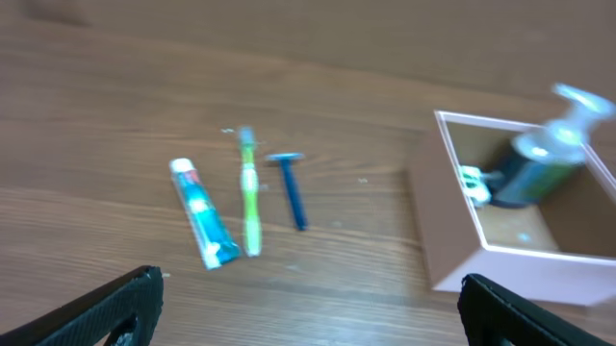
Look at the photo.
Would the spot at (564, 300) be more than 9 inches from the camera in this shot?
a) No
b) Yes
b)
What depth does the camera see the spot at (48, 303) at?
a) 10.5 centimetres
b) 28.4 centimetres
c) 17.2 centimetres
b)
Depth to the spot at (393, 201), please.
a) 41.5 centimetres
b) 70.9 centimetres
a)
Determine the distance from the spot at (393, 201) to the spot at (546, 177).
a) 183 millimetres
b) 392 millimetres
a)
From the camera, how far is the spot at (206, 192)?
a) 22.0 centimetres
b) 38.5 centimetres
b)
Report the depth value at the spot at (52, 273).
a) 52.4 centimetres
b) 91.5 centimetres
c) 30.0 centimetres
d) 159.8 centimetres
c)
